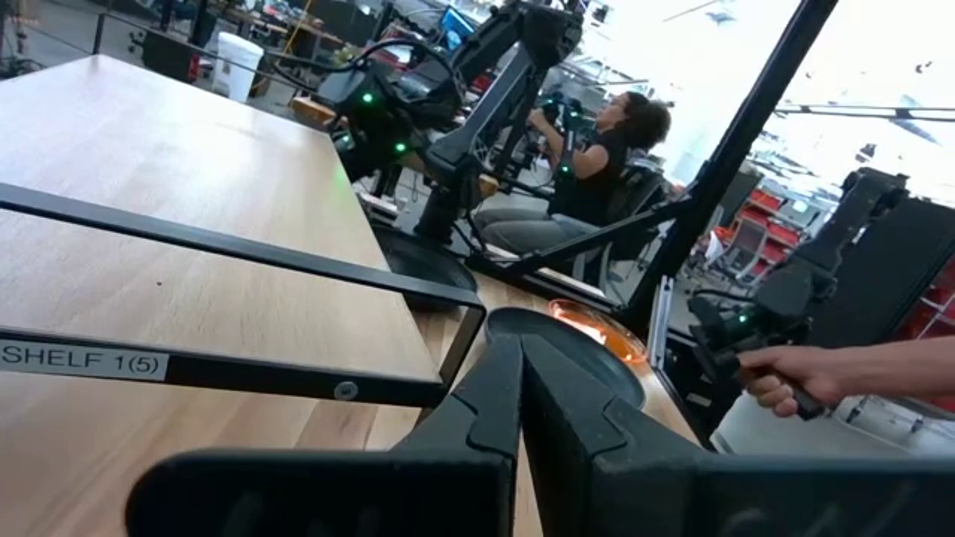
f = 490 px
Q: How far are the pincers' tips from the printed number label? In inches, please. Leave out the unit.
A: 4.9
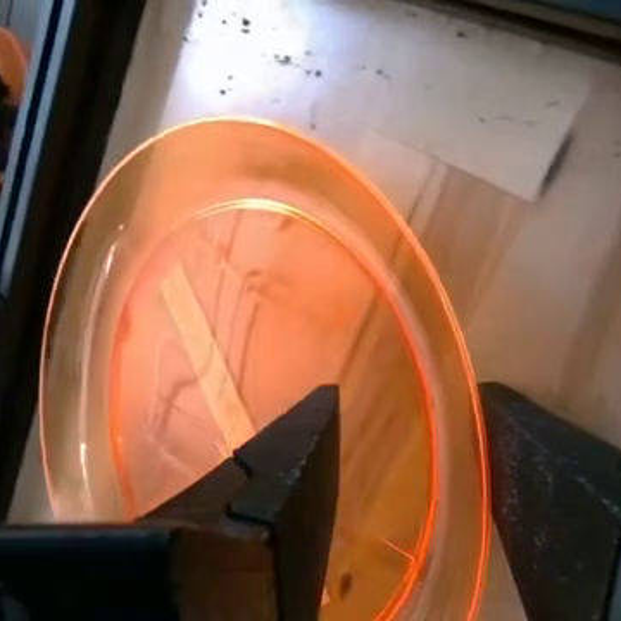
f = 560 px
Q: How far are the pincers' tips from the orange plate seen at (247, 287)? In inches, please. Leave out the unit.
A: 2.1
